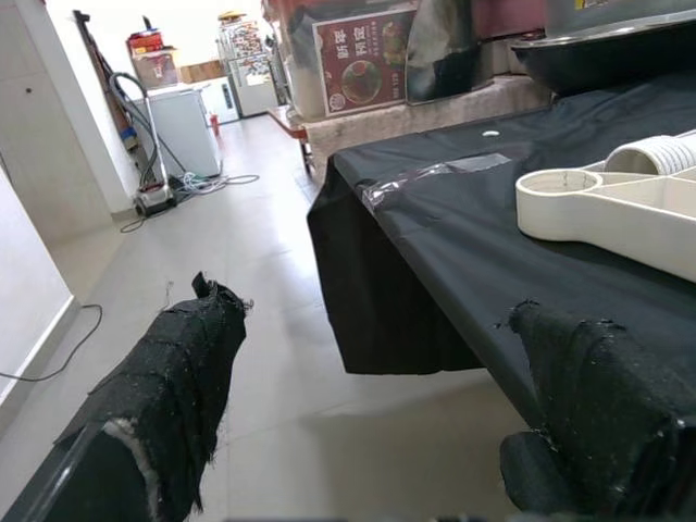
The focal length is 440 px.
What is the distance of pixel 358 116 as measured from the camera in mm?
991

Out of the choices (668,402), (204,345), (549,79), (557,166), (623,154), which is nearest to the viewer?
(668,402)

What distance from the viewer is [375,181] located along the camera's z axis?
1.676 feet

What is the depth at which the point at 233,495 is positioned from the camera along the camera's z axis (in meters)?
0.95

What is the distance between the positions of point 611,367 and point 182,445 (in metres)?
0.07

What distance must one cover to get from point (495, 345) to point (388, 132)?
841 mm

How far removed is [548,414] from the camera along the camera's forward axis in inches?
3.51

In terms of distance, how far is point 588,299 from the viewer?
0.25 metres

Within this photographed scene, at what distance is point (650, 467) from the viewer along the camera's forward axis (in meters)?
0.06

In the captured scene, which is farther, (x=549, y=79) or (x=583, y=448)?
(x=549, y=79)

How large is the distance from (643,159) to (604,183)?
31 mm

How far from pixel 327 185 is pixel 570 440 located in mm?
670

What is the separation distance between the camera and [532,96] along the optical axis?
1.05 meters

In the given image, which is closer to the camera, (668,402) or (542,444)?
(668,402)

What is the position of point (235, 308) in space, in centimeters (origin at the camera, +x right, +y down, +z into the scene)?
(-2.6, 1.0, 9.9)

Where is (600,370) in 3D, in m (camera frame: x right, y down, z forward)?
(0.041, 0.018, 0.073)

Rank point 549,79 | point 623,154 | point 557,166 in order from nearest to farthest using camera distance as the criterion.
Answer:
point 623,154
point 557,166
point 549,79

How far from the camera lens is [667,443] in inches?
2.40

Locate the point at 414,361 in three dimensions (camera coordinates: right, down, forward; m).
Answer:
(0.134, 0.213, 0.964)

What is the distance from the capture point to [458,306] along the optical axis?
28.1cm

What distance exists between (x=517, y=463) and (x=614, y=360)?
0.03 meters

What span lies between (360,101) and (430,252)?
2.475 ft

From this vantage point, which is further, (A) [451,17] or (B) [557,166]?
(A) [451,17]
